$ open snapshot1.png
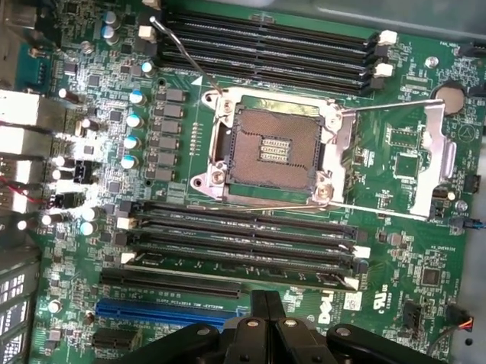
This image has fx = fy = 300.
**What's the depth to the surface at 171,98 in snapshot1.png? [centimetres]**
In camera coordinates, the surface at 171,98 in snapshot1.png has a depth of 19.2 cm.

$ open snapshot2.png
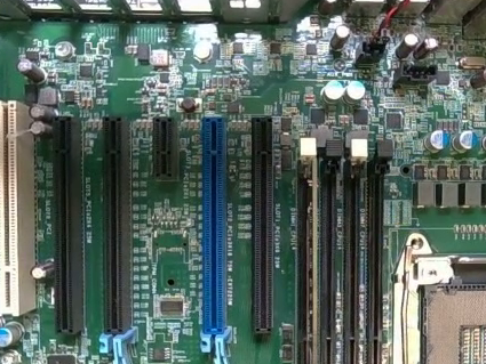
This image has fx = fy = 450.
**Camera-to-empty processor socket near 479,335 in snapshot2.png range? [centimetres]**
The camera is separated from the empty processor socket near 479,335 in snapshot2.png by 18.8 cm.

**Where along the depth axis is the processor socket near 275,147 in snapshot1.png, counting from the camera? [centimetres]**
Looking through the camera, the processor socket near 275,147 in snapshot1.png is about 20.3 cm away.

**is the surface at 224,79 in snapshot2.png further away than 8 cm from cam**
Yes

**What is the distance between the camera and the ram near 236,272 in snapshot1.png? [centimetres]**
The depth at the ram near 236,272 in snapshot1.png is 18.1 cm.

